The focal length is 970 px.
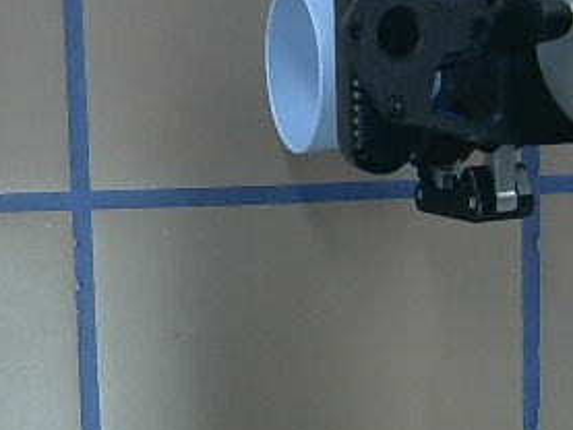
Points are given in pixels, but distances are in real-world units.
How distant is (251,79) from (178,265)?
0.103 m

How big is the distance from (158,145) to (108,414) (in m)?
0.144

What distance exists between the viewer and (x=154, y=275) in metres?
0.507

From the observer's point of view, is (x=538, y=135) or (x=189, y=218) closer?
(x=538, y=135)

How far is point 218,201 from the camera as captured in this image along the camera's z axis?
20.08 inches

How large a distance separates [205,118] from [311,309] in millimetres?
114

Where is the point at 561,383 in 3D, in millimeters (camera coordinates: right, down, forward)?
(151, 92, 525)

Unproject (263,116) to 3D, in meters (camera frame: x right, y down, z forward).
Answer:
(-0.012, -0.051, 0.513)

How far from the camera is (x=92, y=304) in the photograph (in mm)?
504

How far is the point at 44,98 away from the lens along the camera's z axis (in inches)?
19.79

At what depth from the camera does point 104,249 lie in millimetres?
505

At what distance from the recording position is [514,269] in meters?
0.523

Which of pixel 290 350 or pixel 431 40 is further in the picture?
pixel 290 350

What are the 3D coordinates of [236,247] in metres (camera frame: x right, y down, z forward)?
(-0.026, 0.017, 0.511)

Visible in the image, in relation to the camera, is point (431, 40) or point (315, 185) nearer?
point (431, 40)

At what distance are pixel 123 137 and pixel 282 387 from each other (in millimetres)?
155

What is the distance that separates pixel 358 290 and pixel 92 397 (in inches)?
6.00

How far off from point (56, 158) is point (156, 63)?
0.232 feet

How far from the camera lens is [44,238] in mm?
502

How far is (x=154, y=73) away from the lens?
50.8 cm

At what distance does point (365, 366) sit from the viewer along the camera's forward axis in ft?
1.692
